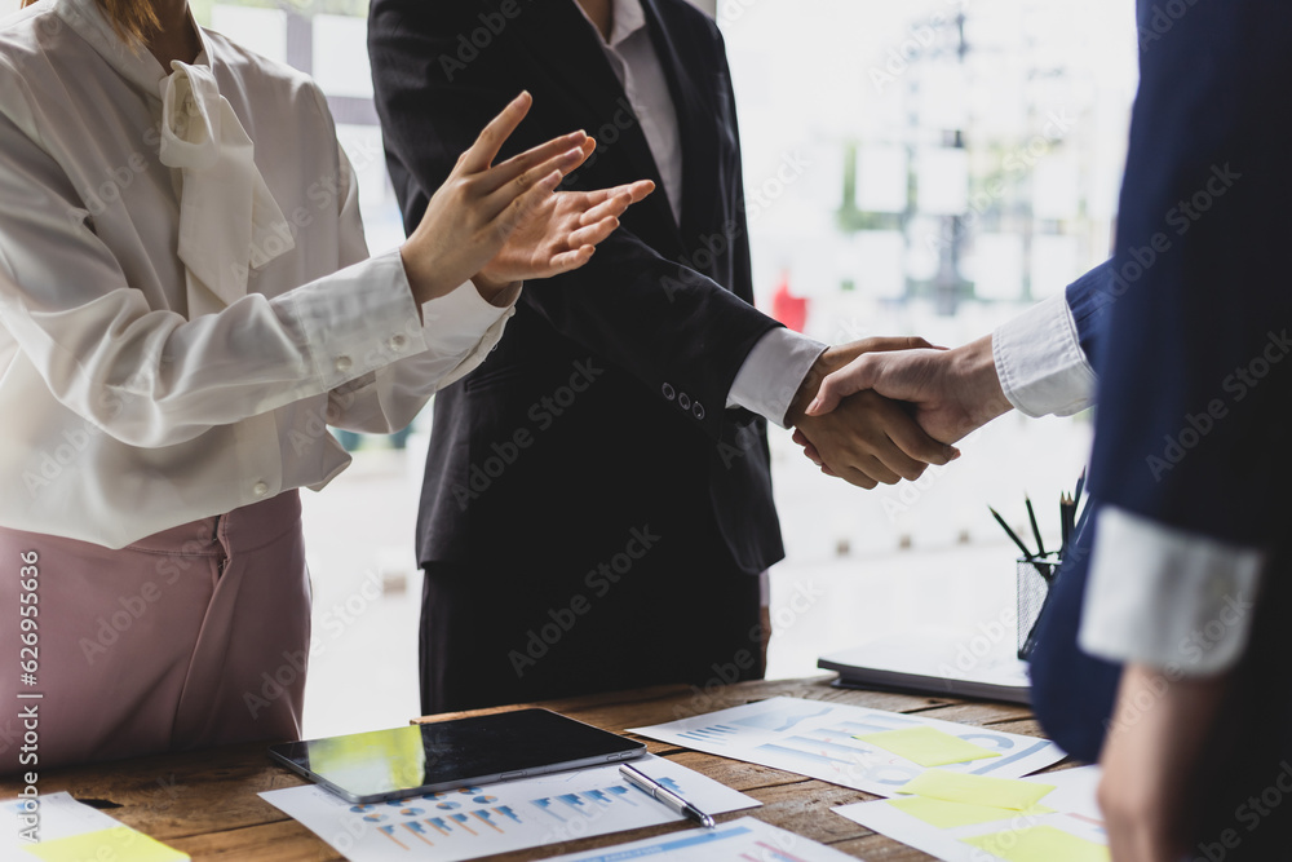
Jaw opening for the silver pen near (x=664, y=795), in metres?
About 0.01 metres across.
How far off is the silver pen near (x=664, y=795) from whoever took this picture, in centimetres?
Its depth is about 108 centimetres.
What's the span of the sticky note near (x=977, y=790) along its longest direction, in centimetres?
Around 10 centimetres long.
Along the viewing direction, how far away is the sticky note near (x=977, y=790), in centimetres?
The camera is 112 centimetres from the sticky note near (x=977, y=790).
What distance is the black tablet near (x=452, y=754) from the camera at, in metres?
1.17 metres from the camera.
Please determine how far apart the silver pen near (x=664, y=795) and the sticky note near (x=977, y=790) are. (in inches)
I get 8 inches.
